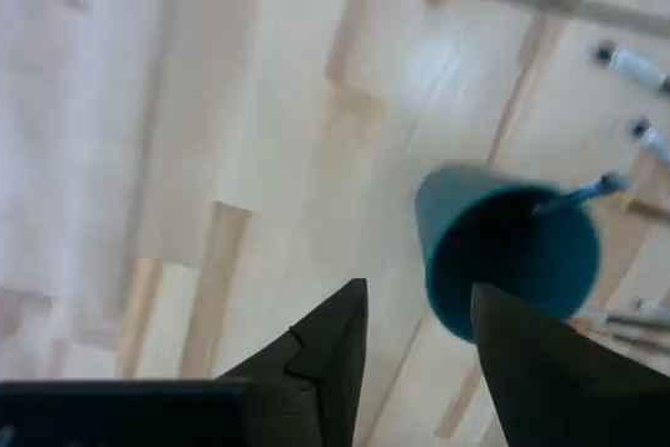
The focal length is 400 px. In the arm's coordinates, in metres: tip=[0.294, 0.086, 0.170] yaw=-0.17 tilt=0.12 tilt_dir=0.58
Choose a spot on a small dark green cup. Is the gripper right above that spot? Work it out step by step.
Small dark green cup: pixel (511, 250)
Spot straight below the gripper: (379, 188)
Error right in the image ~ 0.079 m
Error up in the image ~ -0.032 m
Image right, in the arm's axes = (cos(yaw), sin(yaw)) = (cos(-0.17), sin(-0.17)) = (0.986, -0.169)
Image up, in the arm's axes = (-sin(yaw), cos(yaw)) = (0.169, 0.986)
Move = error right * image right + error up * image up = 0.079 * (0.986, -0.169) + (-0.032) * (0.169, 0.986) = (0.072, -0.045) m
New position = tip + move = (0.294, 0.086) + (0.072, -0.045) = (0.366, 0.041) m
Length of the move = sqrt(0.072**2 + (-0.045)**2) = 0.085 m
Lined up (within 0.02 m)? 0.085 >= 0.02, so no
